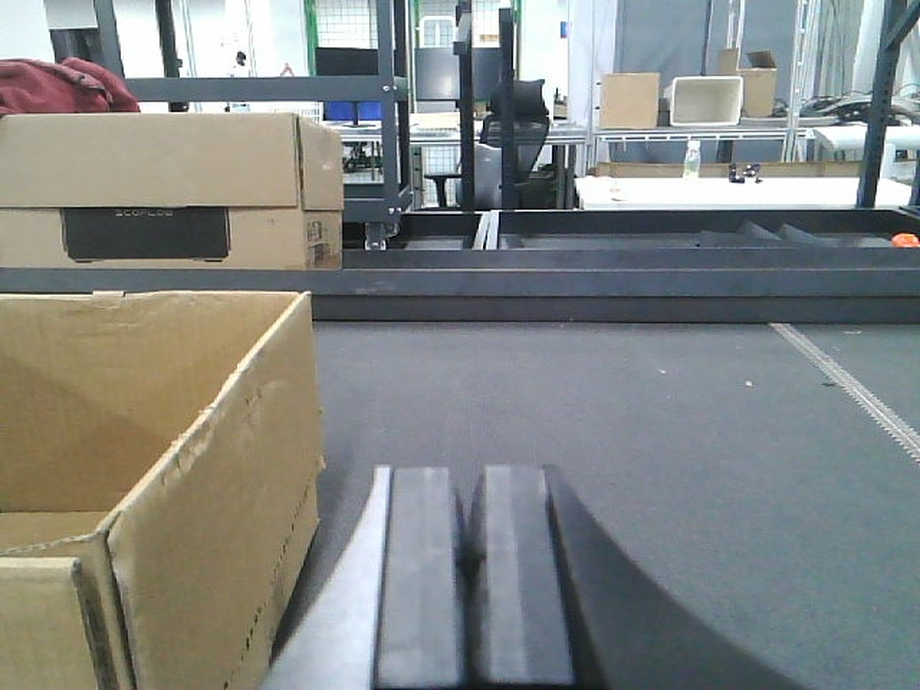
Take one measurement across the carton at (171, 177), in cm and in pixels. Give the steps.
True span: about 21.7 cm
Edges: (171, 114), (171, 266)
Span in pixels = 266 - 114 = 152 px
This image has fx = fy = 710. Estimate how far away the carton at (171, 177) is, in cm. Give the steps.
Depth = focal length * true span / span in pixels = 710 * 21.7 / 152 = 101.4 cm
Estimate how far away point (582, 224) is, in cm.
179.6
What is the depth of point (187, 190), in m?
1.015
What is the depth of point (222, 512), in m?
0.340
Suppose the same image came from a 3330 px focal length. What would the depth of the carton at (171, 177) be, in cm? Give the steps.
Depth = focal length * true span / span in pixels = 3330 * 21.7 / 152 = 475.4 cm
